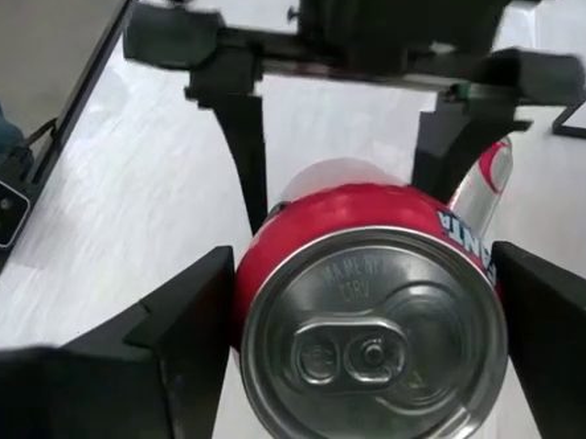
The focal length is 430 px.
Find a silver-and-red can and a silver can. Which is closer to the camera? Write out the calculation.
Silver-and-red can: pixel (371, 345), depth ≈ 8.5 cm
Silver can: pixel (479, 192), depth ≈ 30.6 cm
Depths: 8.5 < 30.6
Answer: silver-and-red can
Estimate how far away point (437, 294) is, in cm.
8.7
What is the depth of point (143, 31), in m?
0.148
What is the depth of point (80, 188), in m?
0.373
